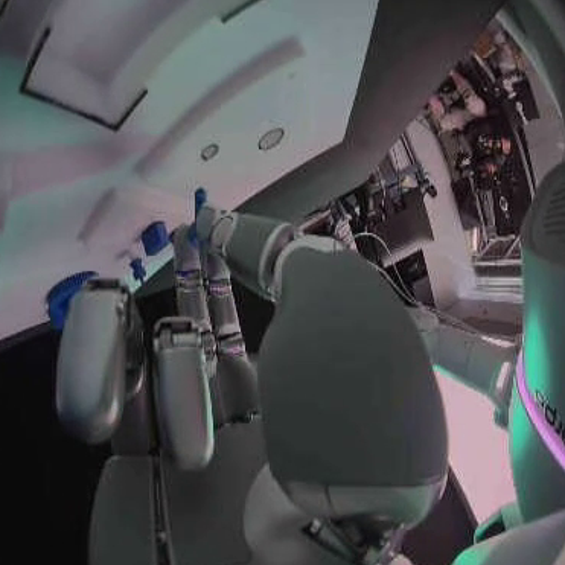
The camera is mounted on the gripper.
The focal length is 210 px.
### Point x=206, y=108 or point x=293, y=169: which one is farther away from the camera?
Point x=293, y=169.

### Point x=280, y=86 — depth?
4.1 in.

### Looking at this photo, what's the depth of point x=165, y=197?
5.4 in.

